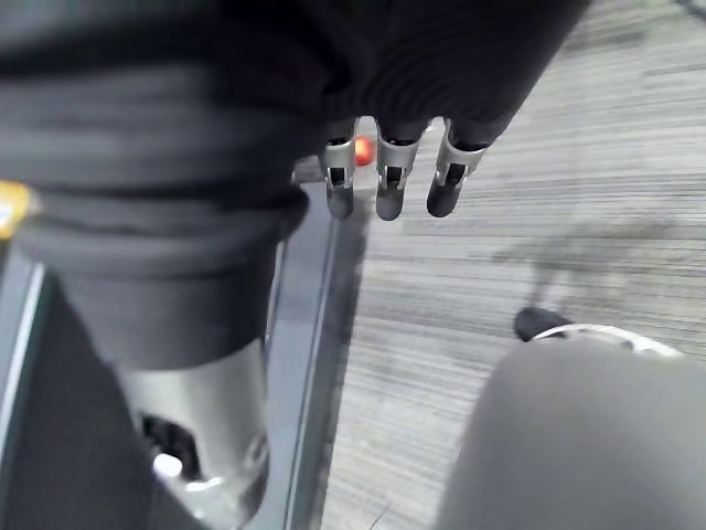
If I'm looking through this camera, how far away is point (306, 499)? Around 576 mm.
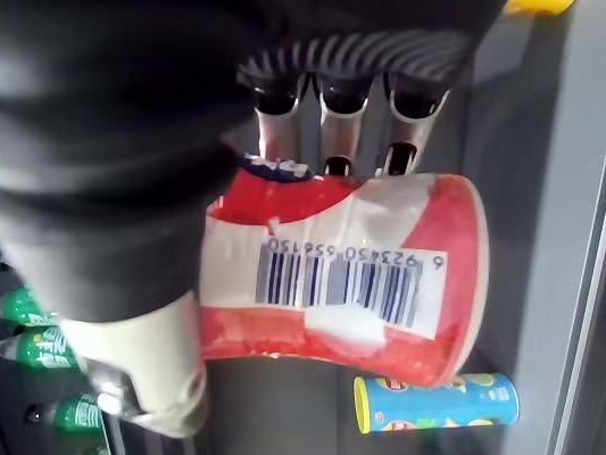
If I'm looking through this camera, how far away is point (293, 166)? Around 107 mm.
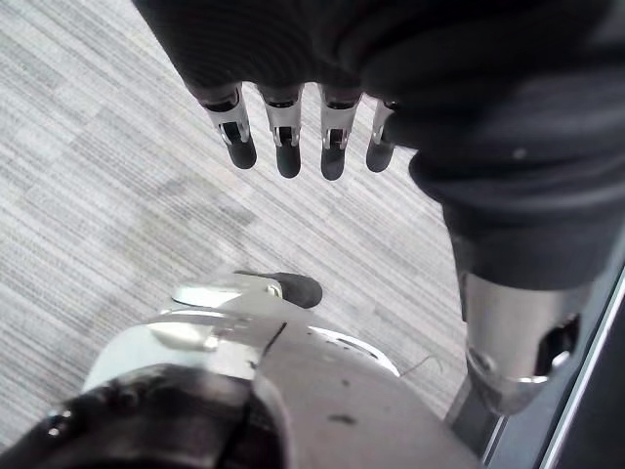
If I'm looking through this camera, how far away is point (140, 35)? Around 521 mm.
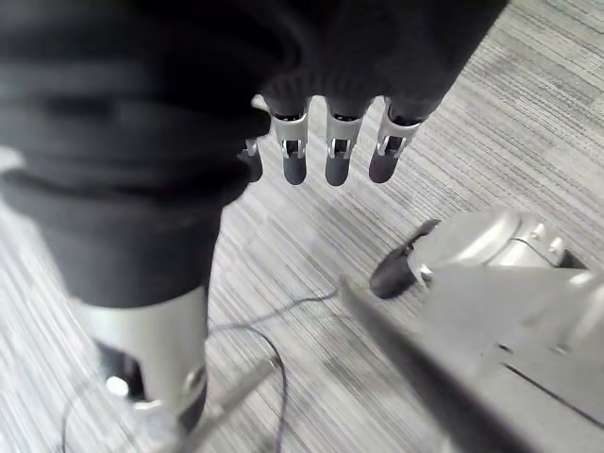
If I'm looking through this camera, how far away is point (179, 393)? Around 112 mm.
